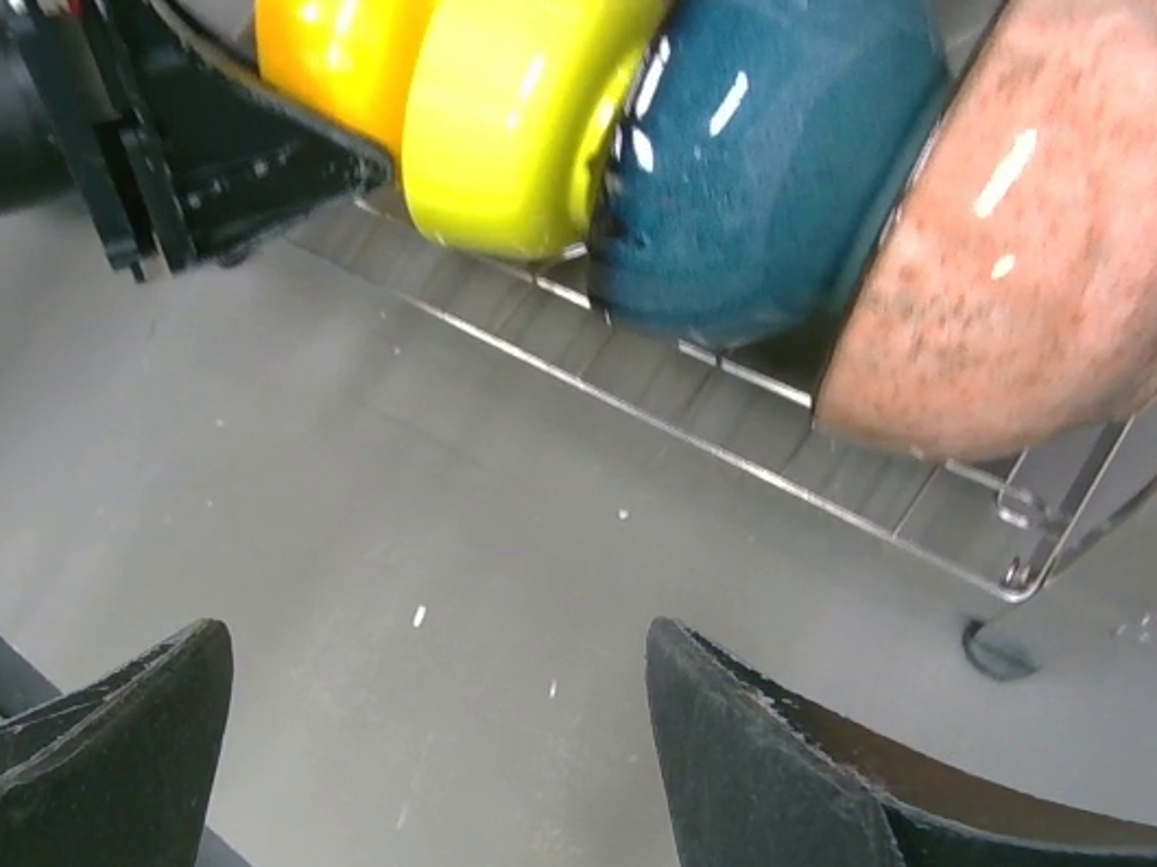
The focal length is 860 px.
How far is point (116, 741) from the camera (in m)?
0.097
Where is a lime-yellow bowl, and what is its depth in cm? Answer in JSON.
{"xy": [525, 70], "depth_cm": 24.2}
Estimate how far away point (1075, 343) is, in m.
0.172
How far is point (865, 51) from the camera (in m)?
0.198
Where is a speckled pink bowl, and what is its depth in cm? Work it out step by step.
Position in the image: (998, 333)
Edges: (986, 44), (986, 455)
Apparent span = 455 - 44 = 411 px
Actual span ≈ 8.9 cm
Depth = focal length · actual span / apparent span = 860 · 8.9 / 411 = 18.6 cm
